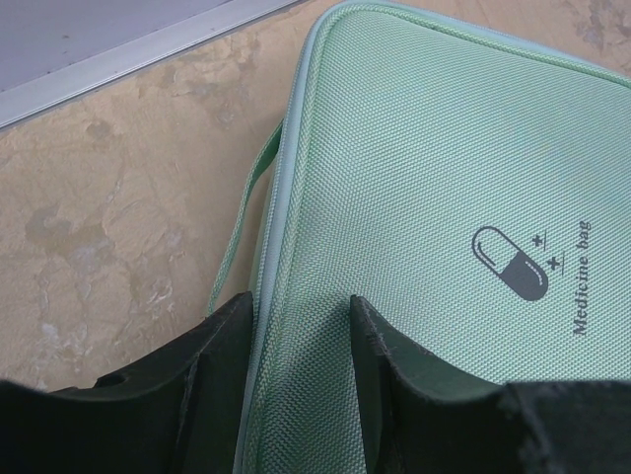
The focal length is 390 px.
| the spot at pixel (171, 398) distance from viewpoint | 6 cm |
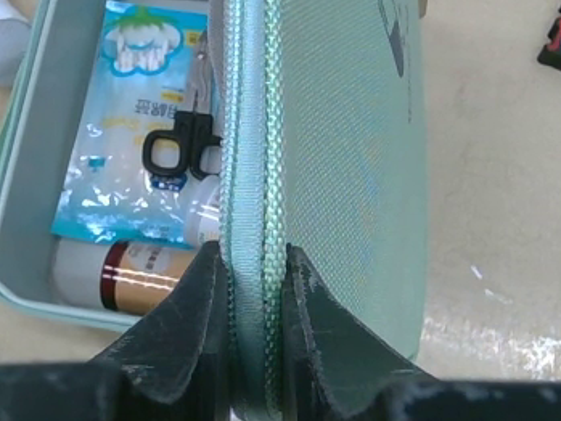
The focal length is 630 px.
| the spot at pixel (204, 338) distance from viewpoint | 9 cm |
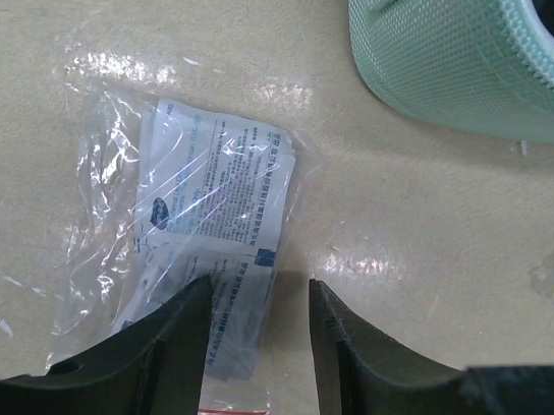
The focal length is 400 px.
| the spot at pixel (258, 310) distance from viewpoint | 16 cm |
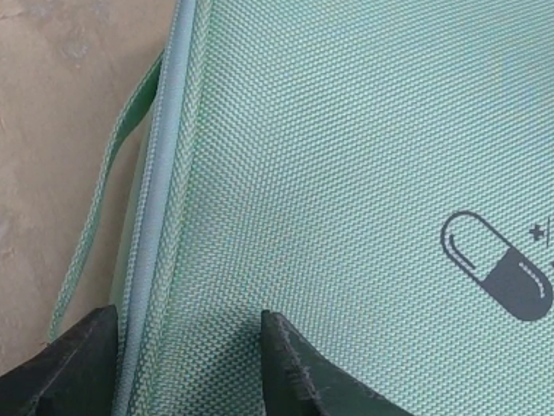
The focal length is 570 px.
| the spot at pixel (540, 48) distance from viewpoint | 20 cm |
